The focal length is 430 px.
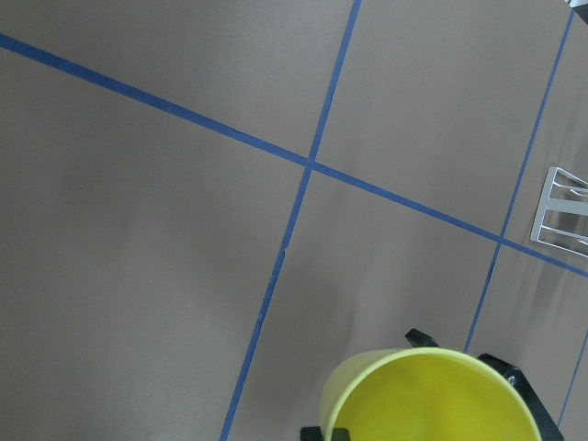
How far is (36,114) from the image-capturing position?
13.89 inches

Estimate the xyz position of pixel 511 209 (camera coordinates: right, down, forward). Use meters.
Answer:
(0.356, -0.023, 0.701)

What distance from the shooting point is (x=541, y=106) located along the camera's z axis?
698 mm

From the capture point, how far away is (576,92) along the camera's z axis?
74.3cm

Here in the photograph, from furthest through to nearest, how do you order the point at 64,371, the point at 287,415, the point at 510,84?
the point at 510,84 → the point at 287,415 → the point at 64,371

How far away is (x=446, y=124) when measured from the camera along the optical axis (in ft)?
1.95

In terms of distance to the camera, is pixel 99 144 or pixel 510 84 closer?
pixel 99 144

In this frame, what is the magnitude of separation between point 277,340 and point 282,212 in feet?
0.51

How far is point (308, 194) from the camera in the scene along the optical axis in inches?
19.67

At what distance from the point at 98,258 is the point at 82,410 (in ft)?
0.49

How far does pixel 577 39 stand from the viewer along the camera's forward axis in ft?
2.35

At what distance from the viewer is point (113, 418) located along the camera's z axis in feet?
1.40

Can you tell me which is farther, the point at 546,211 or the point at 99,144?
the point at 546,211

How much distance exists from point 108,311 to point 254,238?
0.533 feet

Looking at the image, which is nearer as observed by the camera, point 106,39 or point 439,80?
point 106,39

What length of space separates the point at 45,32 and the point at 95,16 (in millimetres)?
42

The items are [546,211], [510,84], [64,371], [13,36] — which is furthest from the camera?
[546,211]

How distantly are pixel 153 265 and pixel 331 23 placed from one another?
0.33 meters

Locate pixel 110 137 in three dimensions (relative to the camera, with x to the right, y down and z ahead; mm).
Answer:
(-165, -77, 384)

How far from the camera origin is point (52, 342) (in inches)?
15.26

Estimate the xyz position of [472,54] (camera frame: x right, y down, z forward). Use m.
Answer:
(0.250, -0.236, 0.598)

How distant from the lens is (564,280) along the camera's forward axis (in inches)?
32.51

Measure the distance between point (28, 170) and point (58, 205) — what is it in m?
0.04
